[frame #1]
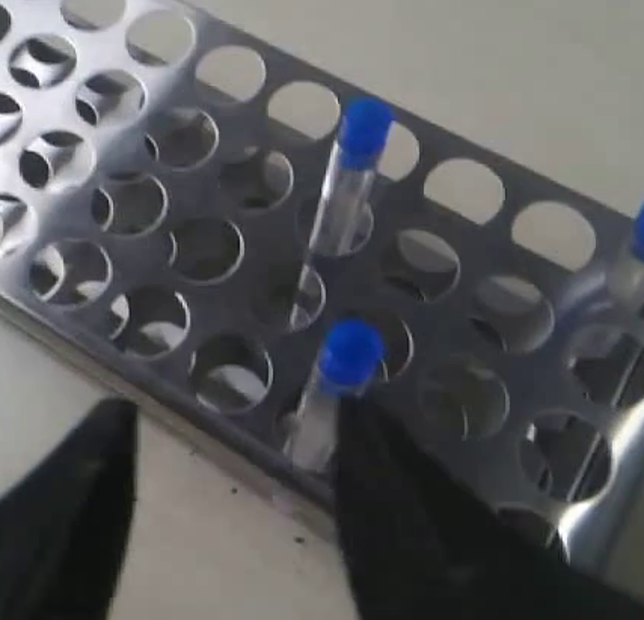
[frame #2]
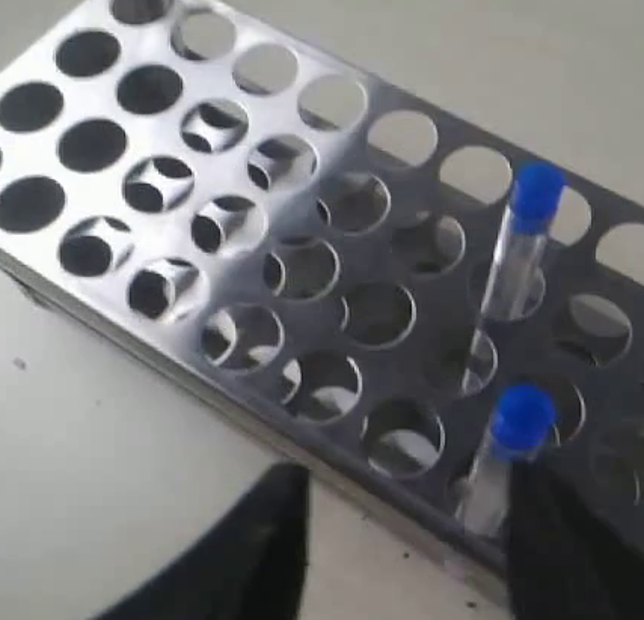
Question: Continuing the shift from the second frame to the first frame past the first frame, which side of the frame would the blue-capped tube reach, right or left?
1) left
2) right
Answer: 1

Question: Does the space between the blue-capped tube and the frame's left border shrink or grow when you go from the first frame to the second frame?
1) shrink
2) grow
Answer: 2

